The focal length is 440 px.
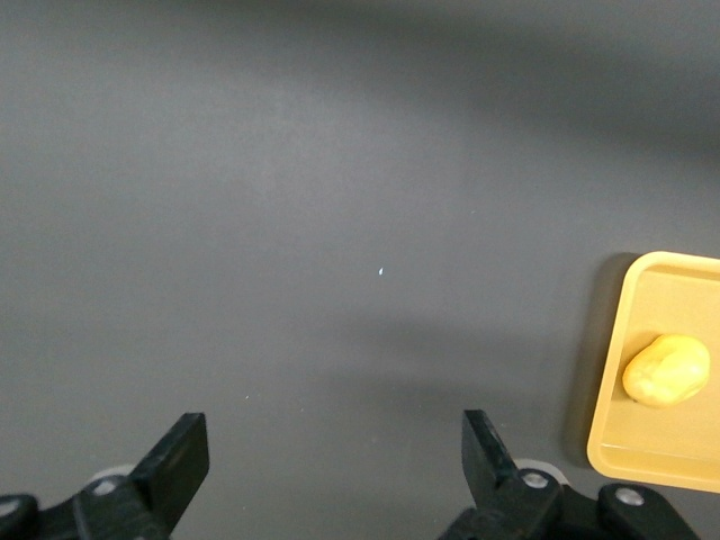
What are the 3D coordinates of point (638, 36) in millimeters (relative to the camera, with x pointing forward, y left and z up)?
(467, -297, 258)

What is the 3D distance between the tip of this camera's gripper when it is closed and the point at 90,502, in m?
0.084

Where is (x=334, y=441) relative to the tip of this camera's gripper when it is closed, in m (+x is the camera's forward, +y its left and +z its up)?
(0.363, 0.025, -0.140)

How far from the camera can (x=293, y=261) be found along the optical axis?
0.501 m

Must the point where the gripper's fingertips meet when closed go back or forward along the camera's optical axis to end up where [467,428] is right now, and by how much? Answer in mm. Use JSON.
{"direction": "back", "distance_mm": 21}

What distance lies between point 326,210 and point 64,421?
41.1 centimetres

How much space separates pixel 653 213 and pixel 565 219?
100 millimetres

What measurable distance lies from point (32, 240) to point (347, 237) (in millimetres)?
365

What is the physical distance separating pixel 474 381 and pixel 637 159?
1.023ft

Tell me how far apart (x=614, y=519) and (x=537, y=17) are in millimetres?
516

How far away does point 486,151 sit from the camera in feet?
1.586

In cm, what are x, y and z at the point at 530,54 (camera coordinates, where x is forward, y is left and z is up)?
(47.1, -18.2, 24.0)

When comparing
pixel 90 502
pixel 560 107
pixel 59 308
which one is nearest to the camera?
pixel 90 502

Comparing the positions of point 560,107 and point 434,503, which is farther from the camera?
point 434,503

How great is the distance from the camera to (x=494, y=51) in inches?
18.52

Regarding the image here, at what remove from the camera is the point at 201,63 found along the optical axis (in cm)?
47.5

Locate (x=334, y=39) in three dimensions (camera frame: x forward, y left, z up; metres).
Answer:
(0.471, 0.031, 0.255)

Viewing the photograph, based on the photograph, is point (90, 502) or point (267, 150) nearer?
point (90, 502)

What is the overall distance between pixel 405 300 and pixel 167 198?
29.6cm

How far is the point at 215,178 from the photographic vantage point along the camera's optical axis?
0.490 meters

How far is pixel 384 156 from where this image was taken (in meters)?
0.485

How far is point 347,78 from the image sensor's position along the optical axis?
18.72 inches

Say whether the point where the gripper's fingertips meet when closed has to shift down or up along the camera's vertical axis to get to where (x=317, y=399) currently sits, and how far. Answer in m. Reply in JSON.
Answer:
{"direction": "down", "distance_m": 0.087}

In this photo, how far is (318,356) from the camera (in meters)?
0.515

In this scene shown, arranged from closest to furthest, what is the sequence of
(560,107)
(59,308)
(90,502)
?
(90,502) < (560,107) < (59,308)

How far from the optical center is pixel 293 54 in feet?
1.552
